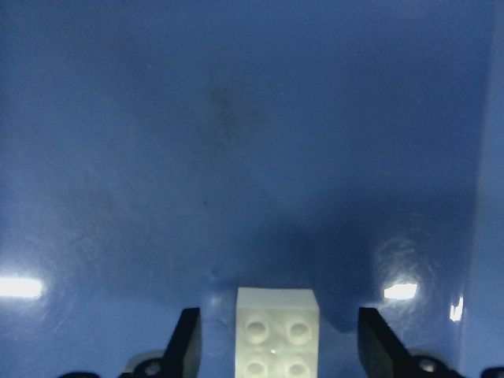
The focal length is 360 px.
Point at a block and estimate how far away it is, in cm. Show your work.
Location: (277, 319)
Edges: (236, 332), (318, 332)
Size in pixels = 318 - 236 = 82 px
Physical size ≈ 3.2 cm
Depth = focal length × physical size / size in pixels = 360 × 3.2 / 82 = 14.0 cm
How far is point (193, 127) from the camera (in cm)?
15.7
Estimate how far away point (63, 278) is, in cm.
16.5
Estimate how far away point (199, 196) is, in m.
0.160
